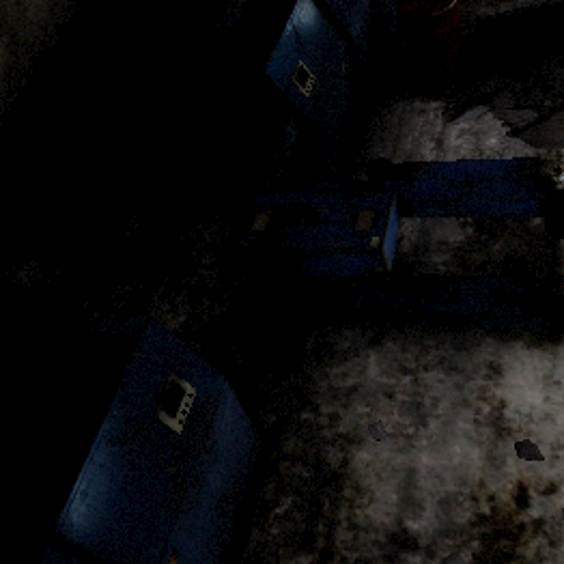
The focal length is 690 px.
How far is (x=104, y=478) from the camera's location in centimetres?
414

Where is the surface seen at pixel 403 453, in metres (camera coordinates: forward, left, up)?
(5.53, -0.90, -1.28)

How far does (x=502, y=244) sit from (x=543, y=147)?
4.47ft

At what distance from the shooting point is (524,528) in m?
5.01

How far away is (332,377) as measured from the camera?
6099 millimetres

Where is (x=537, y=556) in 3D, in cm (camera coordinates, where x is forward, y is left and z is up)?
(489, -165, -178)

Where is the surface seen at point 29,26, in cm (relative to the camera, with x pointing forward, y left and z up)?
(1048, 410, 413)

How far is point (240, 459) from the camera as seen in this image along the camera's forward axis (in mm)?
5385

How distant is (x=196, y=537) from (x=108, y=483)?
919 millimetres

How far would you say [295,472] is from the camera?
564 centimetres

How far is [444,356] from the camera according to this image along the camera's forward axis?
5971mm

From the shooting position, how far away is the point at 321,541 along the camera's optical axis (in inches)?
207

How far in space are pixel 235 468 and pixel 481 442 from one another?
1.85m

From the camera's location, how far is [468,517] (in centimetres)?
514

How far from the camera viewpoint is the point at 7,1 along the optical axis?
9.99 m

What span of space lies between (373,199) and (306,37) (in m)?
2.79

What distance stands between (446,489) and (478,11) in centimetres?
644
